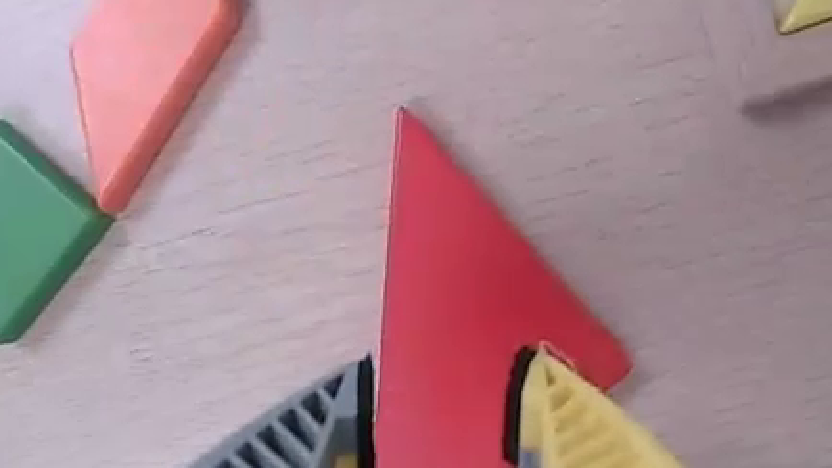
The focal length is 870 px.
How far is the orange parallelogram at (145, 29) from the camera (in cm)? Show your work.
Real size ≈ 2.8 cm
Edge pixels: (96, 0), (212, 70)
Size in pixels = √((212 − 96)² + (70 − 0)²) = 135 px
Distance = focal length × real size ÷ size in pixels = 870 × 2.8 ÷ 135 = 18.0 cm
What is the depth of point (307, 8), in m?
0.181
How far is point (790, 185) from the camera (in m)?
0.170
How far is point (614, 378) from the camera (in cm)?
16.7
